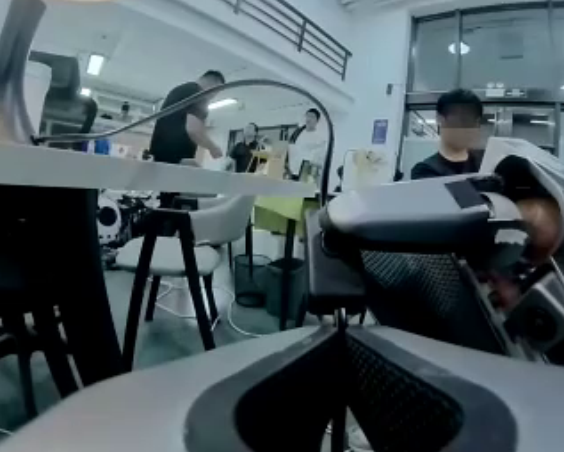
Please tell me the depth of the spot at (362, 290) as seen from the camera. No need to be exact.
Approx. 11 cm.
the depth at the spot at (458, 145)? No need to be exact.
Approx. 96 cm.
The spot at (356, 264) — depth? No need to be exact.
Approx. 12 cm.
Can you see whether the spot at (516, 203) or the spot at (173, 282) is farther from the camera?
The spot at (173, 282).
